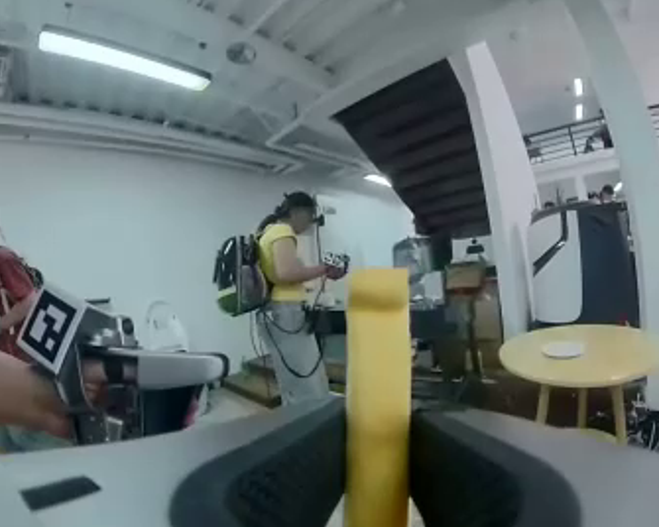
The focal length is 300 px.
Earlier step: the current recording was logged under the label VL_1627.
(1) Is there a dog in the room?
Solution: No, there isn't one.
(2) Estimate how far from the lens the spot at (642, 158) is. Measure in m.
Solution: About 0.93 meters.
(3) Please report the distance between the lens and the plate at (561, 347). Measure in m.
Solution: About 0.81 meters.
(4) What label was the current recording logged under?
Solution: The current recording was logged under the label VL_1627.
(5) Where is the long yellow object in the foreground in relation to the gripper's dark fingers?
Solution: The long yellow object is held upright between the two dark fingers.
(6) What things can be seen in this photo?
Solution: In view are a person with a backpack, a round table with a white disc-like item on it, a staircase, a pillar, ceiling lights, a black-and-white square marker, and gripper fingers with a yellow object.
